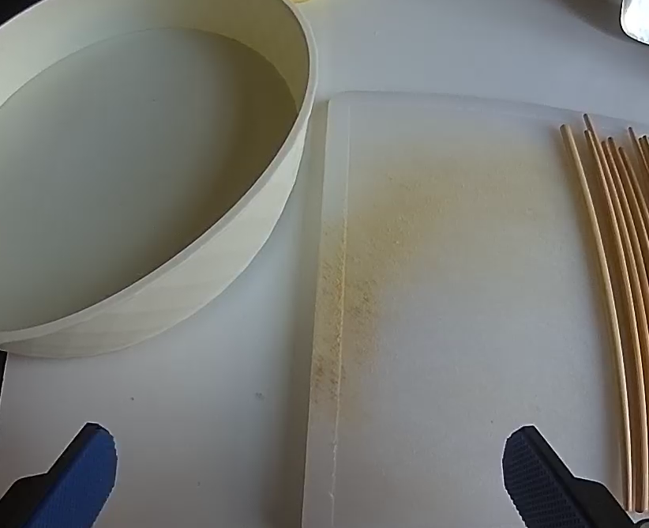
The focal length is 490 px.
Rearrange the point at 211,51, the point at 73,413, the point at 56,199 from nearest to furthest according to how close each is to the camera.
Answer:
the point at 73,413 < the point at 56,199 < the point at 211,51

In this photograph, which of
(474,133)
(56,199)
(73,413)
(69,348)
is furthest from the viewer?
(474,133)

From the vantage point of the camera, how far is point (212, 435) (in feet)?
0.737

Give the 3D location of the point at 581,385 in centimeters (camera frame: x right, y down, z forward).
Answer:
(13.2, 6.0, 21.8)

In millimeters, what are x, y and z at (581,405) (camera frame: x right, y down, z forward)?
(131, 69, 213)

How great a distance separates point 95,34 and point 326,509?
373mm

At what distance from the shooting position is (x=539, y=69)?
341 millimetres

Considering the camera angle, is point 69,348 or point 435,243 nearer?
point 69,348

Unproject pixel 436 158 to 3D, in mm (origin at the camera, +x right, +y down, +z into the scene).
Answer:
(68, -64, 284)

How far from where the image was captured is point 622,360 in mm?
221

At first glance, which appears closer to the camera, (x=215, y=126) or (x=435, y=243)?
(x=435, y=243)

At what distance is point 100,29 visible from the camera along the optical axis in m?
0.326

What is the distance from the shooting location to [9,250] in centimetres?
25.1

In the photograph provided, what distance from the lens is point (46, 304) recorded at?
0.234 metres

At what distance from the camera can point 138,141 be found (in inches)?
11.14

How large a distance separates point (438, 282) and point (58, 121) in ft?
0.909

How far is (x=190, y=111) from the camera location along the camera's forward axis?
0.293 meters

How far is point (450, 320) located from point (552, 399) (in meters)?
0.067

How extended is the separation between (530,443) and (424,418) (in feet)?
0.407

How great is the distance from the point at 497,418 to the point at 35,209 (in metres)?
0.291

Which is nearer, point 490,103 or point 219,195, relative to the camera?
point 219,195

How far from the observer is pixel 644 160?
0.280 metres

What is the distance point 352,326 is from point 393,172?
0.322 ft
